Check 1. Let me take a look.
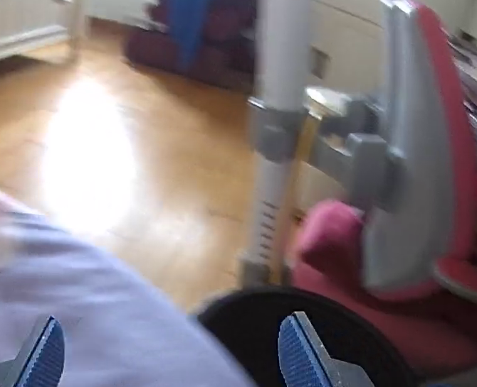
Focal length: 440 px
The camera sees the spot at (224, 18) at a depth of 2.46 m.
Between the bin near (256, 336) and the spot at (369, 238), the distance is 0.24 m.
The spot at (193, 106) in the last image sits 2.20 m from the camera.
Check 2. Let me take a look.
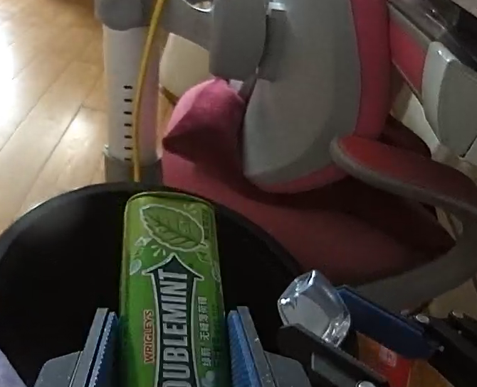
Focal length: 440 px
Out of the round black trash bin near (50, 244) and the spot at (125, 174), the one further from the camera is the spot at (125, 174).
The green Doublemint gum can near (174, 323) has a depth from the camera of 0.11 m.
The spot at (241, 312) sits 0.11 m from the camera.
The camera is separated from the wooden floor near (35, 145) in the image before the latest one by 1.48 m.
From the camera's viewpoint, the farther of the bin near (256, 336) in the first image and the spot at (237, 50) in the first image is the spot at (237, 50) in the first image.
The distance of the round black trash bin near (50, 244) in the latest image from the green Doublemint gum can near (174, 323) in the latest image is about 0.25 m.
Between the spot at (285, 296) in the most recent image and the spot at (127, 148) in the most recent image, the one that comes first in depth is the spot at (285, 296) in the most recent image.
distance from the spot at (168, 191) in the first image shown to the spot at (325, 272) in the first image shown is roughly 0.93 m
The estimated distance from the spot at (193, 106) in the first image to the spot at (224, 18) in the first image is 0.67 m.
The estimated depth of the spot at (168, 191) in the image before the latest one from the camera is 1.46 m.
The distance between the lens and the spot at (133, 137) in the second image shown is 0.59 m.
